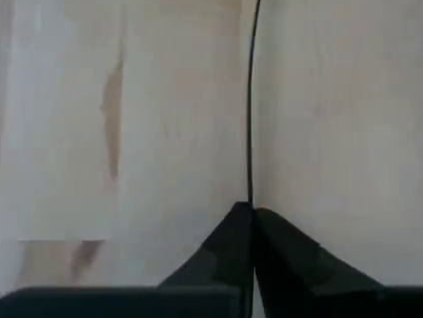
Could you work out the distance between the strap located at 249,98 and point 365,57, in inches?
1.5
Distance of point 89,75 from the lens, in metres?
0.104
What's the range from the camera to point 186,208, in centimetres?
9.8
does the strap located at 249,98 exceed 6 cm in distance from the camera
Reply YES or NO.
YES
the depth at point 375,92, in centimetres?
9.4
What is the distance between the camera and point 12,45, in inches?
4.1
